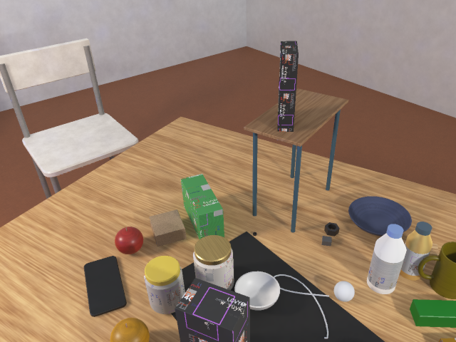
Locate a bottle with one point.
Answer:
[416, 250]

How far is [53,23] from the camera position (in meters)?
3.240

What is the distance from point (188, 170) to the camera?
1.300 metres

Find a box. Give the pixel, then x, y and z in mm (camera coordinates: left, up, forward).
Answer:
(287, 85), at (-127, 182, 847)

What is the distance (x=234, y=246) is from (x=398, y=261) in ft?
1.260

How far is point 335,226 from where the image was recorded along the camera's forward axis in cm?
103.1

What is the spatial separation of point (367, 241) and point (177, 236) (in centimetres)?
48.4

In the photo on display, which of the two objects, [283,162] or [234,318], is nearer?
[234,318]

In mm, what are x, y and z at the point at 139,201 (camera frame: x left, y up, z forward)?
(262, -90, 1173)

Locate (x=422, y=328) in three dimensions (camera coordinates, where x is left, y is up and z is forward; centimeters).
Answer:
(-39.1, -31.7, 79.6)

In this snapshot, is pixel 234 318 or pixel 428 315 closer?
pixel 234 318

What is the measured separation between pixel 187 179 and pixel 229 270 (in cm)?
32.8

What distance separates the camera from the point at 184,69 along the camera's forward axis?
156.75 inches

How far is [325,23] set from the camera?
3.551 m

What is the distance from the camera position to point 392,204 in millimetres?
1083

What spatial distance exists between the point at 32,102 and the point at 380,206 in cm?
319.9

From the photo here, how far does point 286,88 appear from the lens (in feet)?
2.791

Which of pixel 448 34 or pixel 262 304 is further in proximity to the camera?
pixel 448 34

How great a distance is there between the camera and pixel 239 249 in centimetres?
99.5
